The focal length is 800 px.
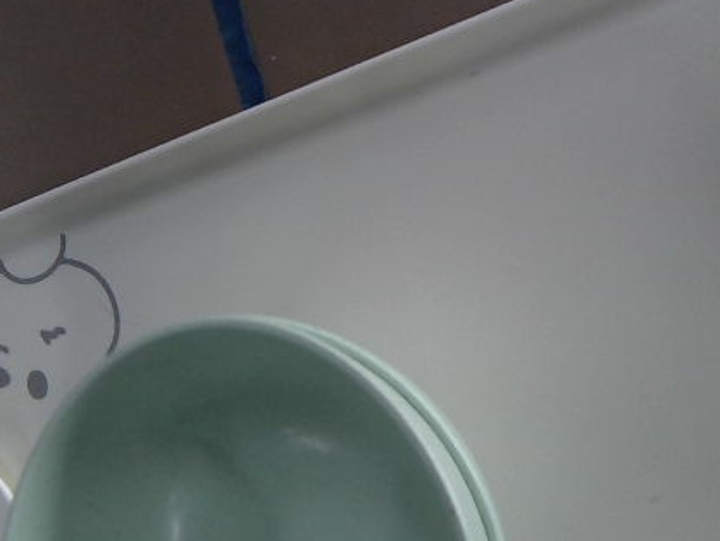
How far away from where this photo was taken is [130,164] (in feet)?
0.91

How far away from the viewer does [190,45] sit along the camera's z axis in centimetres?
27.7

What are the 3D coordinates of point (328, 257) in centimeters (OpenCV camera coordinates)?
(-1.0, -0.4, 25.5)

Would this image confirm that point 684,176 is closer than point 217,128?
Yes

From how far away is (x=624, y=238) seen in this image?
22.6 cm

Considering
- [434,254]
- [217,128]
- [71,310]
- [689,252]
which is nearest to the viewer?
[689,252]

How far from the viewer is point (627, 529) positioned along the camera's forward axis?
22.3cm

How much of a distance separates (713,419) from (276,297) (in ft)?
0.44

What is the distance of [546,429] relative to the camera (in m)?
0.23

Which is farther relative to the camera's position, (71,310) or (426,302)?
(71,310)

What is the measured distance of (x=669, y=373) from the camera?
0.725ft

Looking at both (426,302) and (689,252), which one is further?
(426,302)

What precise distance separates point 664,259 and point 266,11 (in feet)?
0.50

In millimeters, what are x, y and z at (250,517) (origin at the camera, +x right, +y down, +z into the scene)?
(-33, 76, 246)

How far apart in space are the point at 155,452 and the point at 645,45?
0.612 feet

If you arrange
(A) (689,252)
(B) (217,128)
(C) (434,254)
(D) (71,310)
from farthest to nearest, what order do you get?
(D) (71,310) → (B) (217,128) → (C) (434,254) → (A) (689,252)

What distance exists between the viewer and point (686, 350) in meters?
0.22

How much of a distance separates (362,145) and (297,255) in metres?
0.04

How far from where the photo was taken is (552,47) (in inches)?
9.24

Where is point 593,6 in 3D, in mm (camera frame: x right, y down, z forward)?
(68, -77, 230)

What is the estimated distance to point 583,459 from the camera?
8.96 inches

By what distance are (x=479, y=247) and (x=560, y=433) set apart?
5.9 cm

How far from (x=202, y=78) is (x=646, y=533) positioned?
7.90 inches
